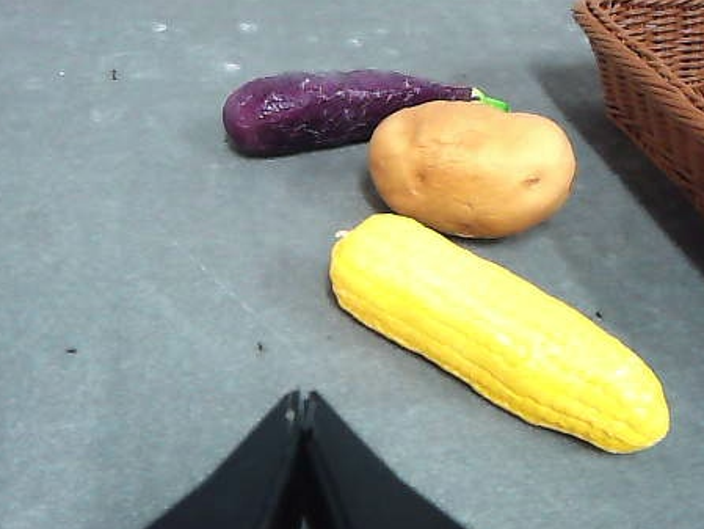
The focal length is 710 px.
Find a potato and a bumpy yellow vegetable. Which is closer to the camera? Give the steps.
Potato: pixel (480, 171), depth ≈ 30.7 cm
Bumpy yellow vegetable: pixel (444, 302), depth ≈ 25.4 cm
Depths: 25.4 < 30.7
Closer: bumpy yellow vegetable
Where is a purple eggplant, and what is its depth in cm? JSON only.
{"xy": [295, 112], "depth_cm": 37.3}
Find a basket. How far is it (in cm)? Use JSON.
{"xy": [695, 65], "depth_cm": 46.6}
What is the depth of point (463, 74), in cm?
49.2
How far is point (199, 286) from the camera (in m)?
0.304
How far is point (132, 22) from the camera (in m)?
0.526
